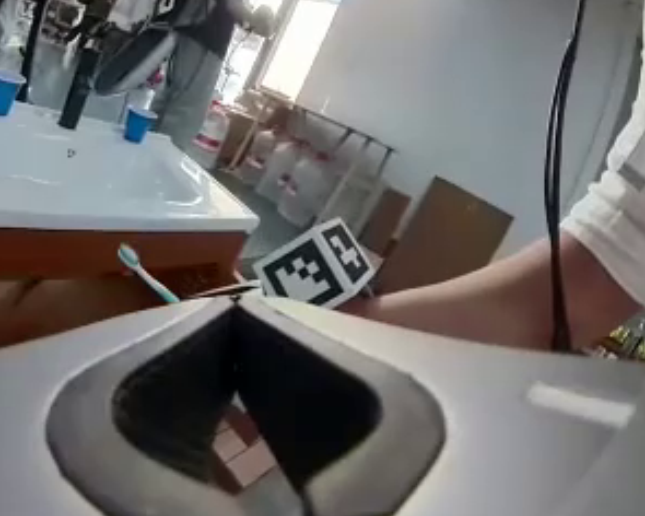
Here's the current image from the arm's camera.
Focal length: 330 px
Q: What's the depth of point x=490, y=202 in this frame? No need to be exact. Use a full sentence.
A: The distance from the camera to point x=490, y=202 comes out to 2.3m.
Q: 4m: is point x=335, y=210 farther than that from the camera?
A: nope
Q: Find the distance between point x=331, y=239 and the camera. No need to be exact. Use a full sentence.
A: The estimated depth of point x=331, y=239 from the camera is 0.3m.
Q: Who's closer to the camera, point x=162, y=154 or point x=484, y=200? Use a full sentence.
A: Of point x=162, y=154 and point x=484, y=200, the camera is closer to point x=162, y=154.
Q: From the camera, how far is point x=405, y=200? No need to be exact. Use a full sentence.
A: As far as I can tell, point x=405, y=200 is 2.5m from the camera.
